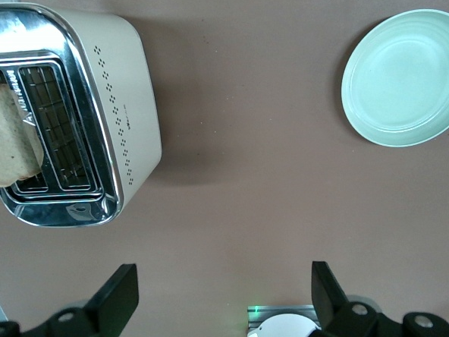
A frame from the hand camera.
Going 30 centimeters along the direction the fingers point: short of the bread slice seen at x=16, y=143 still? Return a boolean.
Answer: False
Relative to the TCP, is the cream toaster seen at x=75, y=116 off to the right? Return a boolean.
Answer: False
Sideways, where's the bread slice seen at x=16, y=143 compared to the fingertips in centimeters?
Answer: Left: 24.2 centimeters.
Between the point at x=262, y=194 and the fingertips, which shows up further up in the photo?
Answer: The point at x=262, y=194.
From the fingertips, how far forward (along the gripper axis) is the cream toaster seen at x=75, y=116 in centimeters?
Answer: 15.3 centimeters.
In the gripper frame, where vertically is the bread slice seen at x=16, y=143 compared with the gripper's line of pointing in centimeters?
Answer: Up: 6.5 centimeters.
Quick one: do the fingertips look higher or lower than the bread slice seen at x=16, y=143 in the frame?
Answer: Lower.
